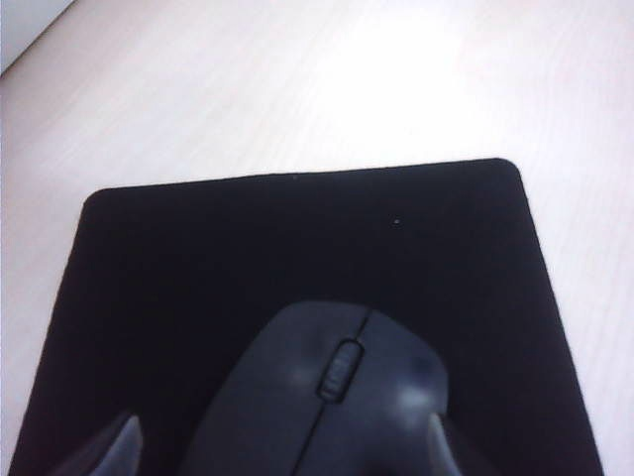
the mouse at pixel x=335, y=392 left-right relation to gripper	right
